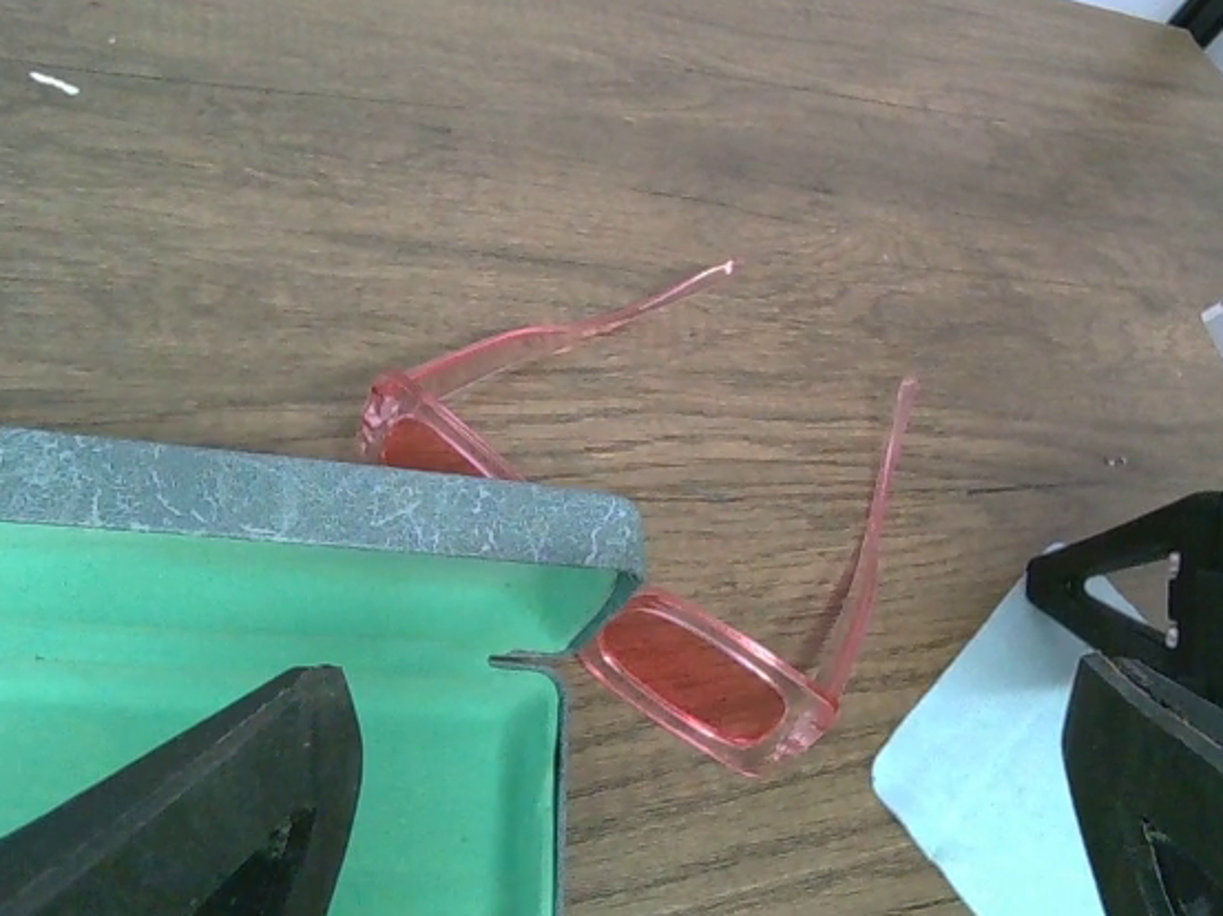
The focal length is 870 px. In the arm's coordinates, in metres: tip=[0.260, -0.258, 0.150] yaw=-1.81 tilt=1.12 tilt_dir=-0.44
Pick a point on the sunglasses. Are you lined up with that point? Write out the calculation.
Sunglasses: at (682, 673)
Where the gripper would land, going straight down: (494, 890)
Offset right in the image: about 0.046 m
Offset up in the image: about 0.056 m
Image right, in the arm's axes = (cos(yaw), sin(yaw)) = (cos(-1.81), sin(-1.81)) = (-0.237, -0.972)
Image up, in the arm's axes = (-sin(yaw), cos(yaw)) = (0.972, -0.237)
Move = offset right * image right + offset up * image up = 0.046 * (-0.237, -0.972) + 0.056 * (0.972, -0.237) = (0.044, -0.058) m
Target = tip + move = (0.260, -0.258) + (0.044, -0.058) = (0.304, -0.316) m
Distance to move = sqrt(0.044^2 + (-0.058)^2) = 0.073 m
Lined up (within 0.02 m)? 0.073 >= 0.02, so no
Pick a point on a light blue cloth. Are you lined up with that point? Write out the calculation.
Light blue cloth: at (987, 771)
Where the gripper would land, going straight down: (494, 890)
Offset right in the image: about 0.144 m
Offset up in the image: about 0.038 m
Image right, in the arm's axes = (cos(yaw), sin(yaw)) = (cos(-1.81), sin(-1.81)) = (-0.237, -0.972)
Image up, in the arm's axes = (-sin(yaw), cos(yaw)) = (0.972, -0.237)
Move = offset right * image right + offset up * image up = 0.144 * (-0.237, -0.972) + 0.038 * (0.972, -0.237) = (0.003, -0.149) m
Target = tip + move = (0.260, -0.258) + (0.003, -0.149) = (0.263, -0.407) m
Distance to move = sqrt(0.003^2 + (-0.149)^2) = 0.149 m
Lined up (within 0.02 m)? 0.149 >= 0.02, so no
